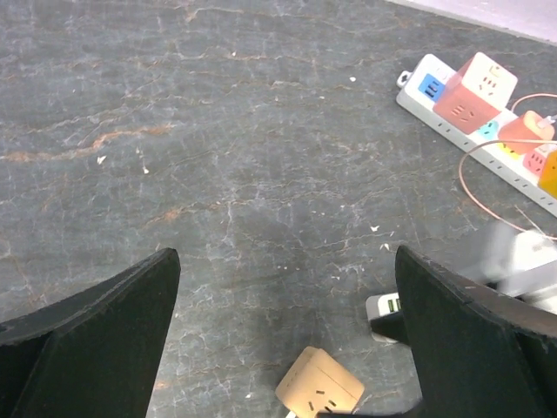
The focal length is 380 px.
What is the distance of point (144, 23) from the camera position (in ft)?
1.52

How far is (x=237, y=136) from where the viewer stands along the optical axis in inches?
17.47

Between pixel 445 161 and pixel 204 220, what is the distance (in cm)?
31.8

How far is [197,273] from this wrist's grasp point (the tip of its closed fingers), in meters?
0.26

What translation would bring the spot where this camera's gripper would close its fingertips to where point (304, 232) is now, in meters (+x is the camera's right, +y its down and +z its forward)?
(0.026, 0.008, 0.277)

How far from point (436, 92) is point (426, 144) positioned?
0.220 ft

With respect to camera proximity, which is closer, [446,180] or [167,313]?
[167,313]

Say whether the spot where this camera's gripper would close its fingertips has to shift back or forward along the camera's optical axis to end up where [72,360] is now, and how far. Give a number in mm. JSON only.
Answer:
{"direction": "back", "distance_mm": 71}

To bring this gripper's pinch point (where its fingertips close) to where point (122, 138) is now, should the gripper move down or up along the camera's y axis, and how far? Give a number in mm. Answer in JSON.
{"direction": "up", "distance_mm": 96}

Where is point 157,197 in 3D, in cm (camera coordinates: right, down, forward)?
(-12.9, -1.2, 40.7)

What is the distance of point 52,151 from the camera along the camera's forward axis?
0.40 m

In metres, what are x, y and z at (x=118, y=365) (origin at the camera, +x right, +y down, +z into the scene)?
(-0.041, 0.040, 0.098)

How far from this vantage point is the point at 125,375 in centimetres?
10.1

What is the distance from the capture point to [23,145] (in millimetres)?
397

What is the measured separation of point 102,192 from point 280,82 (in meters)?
0.25

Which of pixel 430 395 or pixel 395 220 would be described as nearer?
pixel 430 395

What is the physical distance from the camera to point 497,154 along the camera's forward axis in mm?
471

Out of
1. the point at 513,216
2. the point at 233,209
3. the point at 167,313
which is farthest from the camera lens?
the point at 513,216

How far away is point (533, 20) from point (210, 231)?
1.960ft

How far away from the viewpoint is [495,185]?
0.49 m

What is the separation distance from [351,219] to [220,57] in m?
0.26

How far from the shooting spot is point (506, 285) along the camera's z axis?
0.16 m

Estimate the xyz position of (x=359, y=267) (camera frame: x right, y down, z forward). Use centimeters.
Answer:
(9.2, 6.7, 42.6)

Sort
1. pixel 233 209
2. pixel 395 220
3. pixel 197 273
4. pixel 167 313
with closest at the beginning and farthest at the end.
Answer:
pixel 167 313 < pixel 197 273 < pixel 233 209 < pixel 395 220

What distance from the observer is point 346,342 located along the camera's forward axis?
40.1cm

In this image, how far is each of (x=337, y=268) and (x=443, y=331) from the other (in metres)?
0.32

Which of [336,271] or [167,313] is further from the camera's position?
[336,271]
